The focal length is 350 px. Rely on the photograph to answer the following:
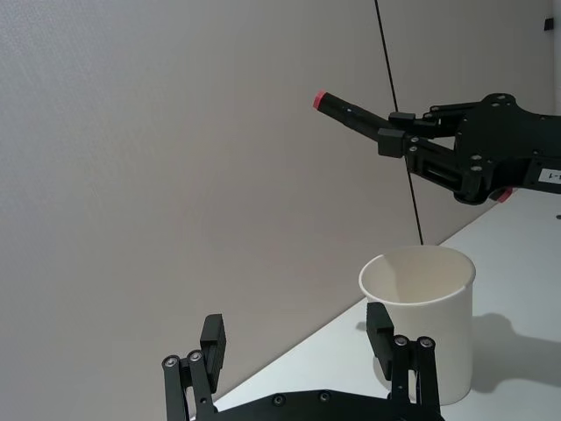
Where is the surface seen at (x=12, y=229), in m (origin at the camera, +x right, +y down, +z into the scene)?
(-0.202, 0.018, 0.256)

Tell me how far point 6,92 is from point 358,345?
1.275 feet

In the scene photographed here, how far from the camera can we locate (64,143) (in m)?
0.267

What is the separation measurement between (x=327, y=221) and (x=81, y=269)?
0.835 ft

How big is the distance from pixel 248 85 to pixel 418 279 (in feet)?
0.801

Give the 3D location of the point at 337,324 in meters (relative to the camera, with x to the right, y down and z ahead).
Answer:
(0.067, 0.145, 0.418)

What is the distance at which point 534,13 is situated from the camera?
1.834 ft

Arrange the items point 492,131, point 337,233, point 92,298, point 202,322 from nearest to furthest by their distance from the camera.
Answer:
1. point 492,131
2. point 92,298
3. point 202,322
4. point 337,233

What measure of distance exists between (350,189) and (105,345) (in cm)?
30.1

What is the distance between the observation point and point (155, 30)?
0.290 meters

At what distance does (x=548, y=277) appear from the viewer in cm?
39.1

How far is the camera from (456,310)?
0.246 metres

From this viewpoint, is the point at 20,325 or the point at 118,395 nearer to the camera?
the point at 20,325

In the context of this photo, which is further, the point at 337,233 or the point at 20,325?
the point at 337,233

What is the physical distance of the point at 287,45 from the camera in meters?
0.355

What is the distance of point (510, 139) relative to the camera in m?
0.201

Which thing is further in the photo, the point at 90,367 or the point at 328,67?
the point at 328,67

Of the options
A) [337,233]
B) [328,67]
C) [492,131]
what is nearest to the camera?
[492,131]

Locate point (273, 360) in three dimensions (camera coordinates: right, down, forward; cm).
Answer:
(-0.9, 17.6, 39.1)

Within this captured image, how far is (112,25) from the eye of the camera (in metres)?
0.273

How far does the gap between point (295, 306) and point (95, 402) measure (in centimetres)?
21.2

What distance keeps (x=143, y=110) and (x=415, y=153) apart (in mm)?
221

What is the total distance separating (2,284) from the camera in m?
0.256
